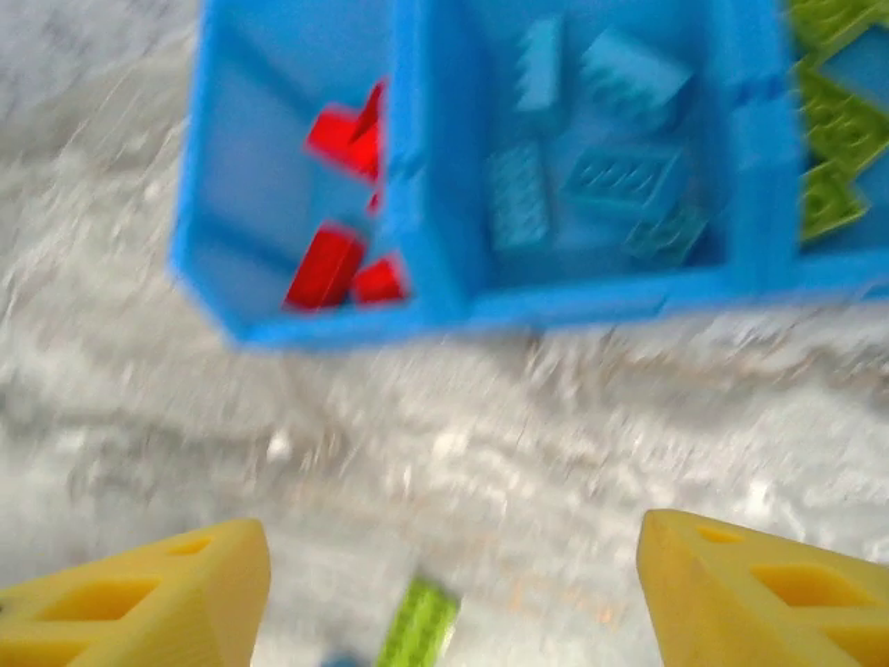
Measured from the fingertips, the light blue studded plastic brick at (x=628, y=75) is 305mm away.
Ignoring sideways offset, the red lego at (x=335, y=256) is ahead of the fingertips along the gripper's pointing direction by 292mm.
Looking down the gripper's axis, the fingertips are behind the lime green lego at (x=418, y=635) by 139mm.
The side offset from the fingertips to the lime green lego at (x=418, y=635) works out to 17mm left.
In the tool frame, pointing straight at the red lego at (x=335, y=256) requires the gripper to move down.
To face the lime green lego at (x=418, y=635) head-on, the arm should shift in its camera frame down.
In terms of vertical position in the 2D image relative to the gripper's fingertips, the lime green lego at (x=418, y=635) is further down.
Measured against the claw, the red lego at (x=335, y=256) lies left.
